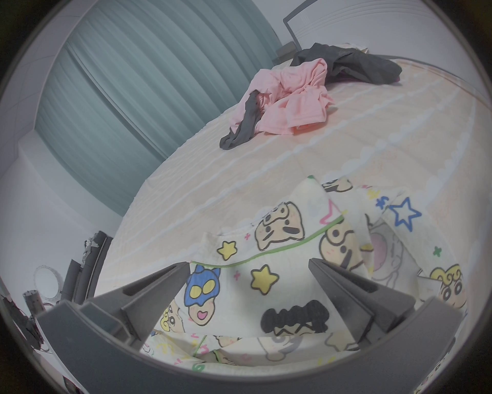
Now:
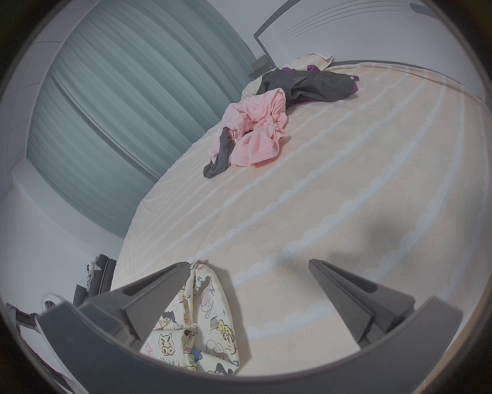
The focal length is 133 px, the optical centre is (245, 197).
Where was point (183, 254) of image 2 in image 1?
[184, 238]
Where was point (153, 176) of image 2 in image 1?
[162, 156]
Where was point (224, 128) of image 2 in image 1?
[253, 92]
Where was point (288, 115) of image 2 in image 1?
[328, 90]
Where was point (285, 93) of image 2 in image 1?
[327, 64]
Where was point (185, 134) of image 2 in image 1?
[200, 115]
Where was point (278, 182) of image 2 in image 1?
[334, 149]
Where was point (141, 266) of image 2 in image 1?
[133, 248]
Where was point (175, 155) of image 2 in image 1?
[187, 135]
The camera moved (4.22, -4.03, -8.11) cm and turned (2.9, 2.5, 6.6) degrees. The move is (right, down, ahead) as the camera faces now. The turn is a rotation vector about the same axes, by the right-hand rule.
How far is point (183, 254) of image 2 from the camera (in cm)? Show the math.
Same point in image 1: (184, 238)
Lens distortion: too large to triangulate
Estimated depth ≈ 27.7 cm
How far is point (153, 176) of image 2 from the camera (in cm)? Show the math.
Same point in image 1: (162, 156)
Lens distortion: too large to triangulate
Estimated depth ≈ 143.5 cm
